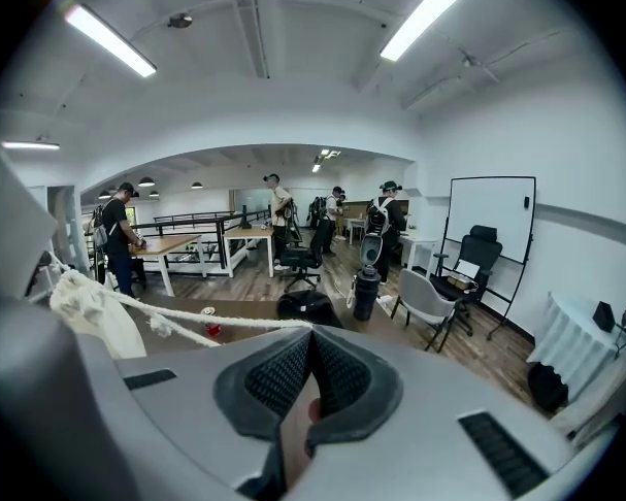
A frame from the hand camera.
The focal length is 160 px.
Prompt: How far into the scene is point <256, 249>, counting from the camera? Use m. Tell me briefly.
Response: It's roughly 3.33 metres from the lens.

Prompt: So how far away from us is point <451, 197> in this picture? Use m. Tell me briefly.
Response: Point <451, 197> sits about 1.73 metres away.

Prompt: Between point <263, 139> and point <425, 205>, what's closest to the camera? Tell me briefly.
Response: Point <263, 139> is closest.

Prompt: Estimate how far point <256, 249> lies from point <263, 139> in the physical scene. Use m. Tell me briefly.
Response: Approximately 2.19 metres.

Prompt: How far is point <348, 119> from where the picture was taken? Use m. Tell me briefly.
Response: Approximately 2.01 metres.

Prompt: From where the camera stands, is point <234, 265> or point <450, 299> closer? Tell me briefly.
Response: Point <450, 299> is closer.

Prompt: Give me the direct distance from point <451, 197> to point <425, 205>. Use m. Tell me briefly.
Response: Roughly 0.71 metres in a straight line.

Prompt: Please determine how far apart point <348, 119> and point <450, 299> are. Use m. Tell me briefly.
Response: Estimated: 2.84 metres.

